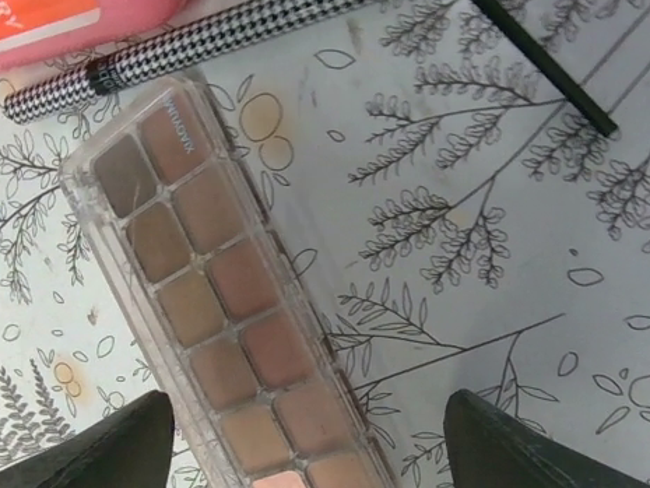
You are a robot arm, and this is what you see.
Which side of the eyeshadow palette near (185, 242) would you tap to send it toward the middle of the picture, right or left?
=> left
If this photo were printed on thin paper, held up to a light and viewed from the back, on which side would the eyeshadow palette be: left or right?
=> right
